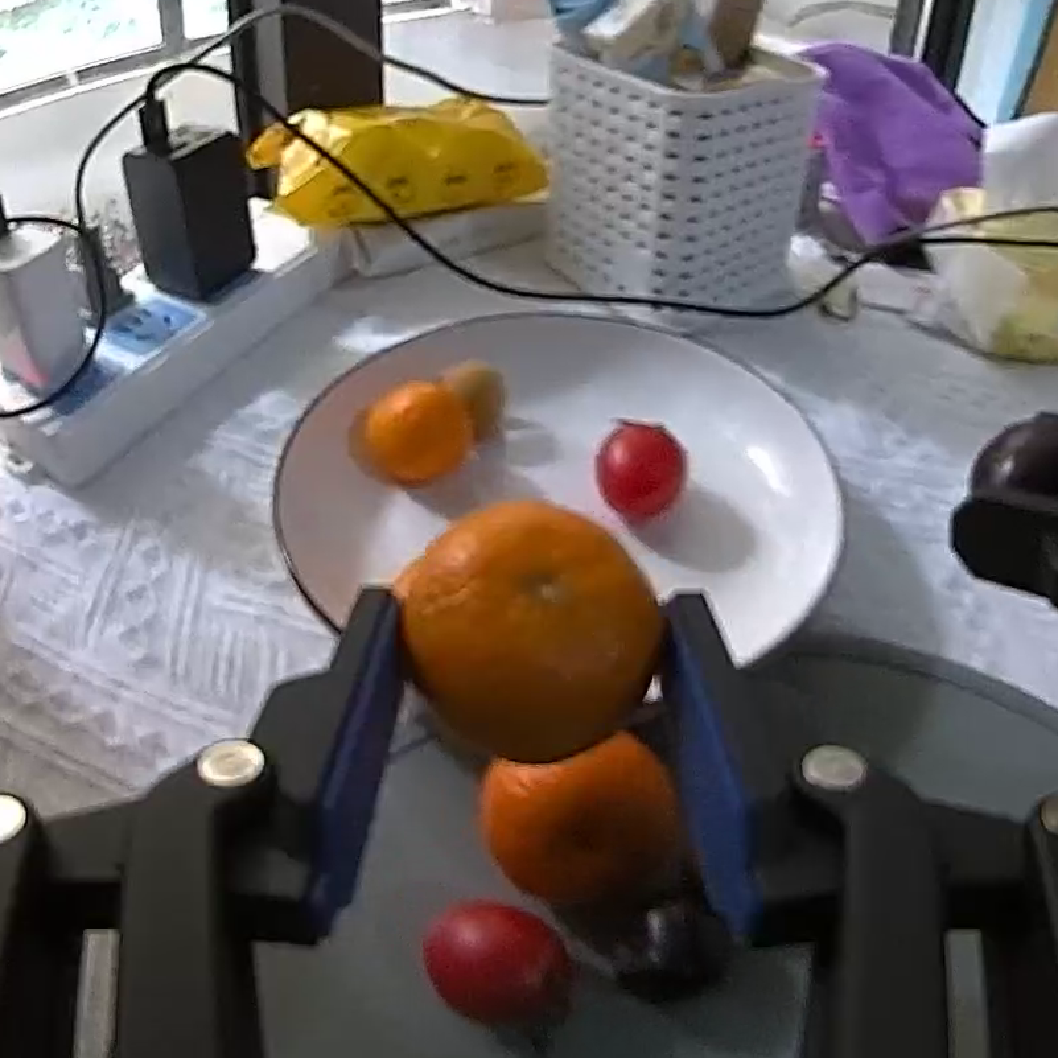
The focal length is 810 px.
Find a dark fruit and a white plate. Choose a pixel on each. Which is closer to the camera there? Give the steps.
Dark fruit: pixel (671, 946), depth ≈ 14.3 cm
White plate: pixel (742, 404), depth ≈ 28.6 cm
Depths: 14.3 < 28.6
Closer: dark fruit
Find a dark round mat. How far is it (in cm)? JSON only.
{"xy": [992, 723], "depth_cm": 20.4}
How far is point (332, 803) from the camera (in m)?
0.075
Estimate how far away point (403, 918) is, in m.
0.166
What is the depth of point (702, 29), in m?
0.310
